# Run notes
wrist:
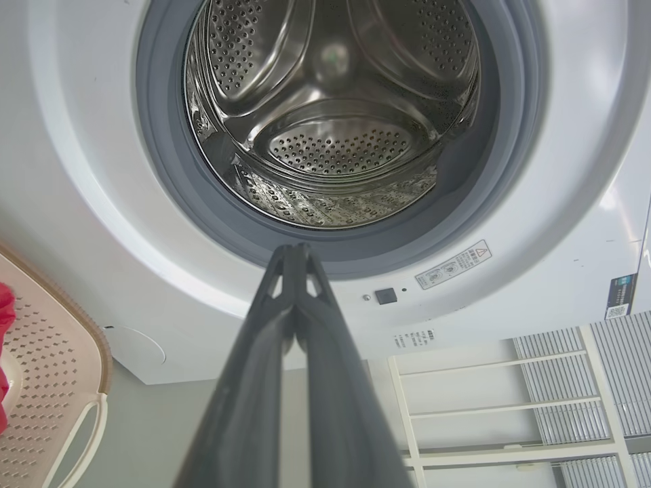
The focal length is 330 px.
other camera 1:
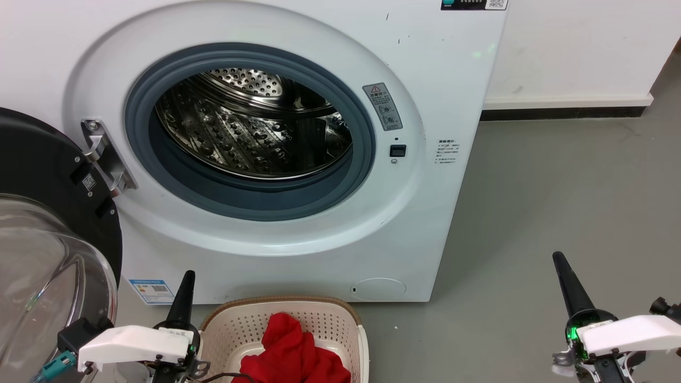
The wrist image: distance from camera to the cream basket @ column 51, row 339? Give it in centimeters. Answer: 38.2 cm
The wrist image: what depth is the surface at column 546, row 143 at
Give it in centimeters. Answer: 28.6 cm
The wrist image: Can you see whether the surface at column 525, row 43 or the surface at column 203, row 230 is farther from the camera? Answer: the surface at column 203, row 230
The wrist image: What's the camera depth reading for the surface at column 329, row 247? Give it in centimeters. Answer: 40.6 cm
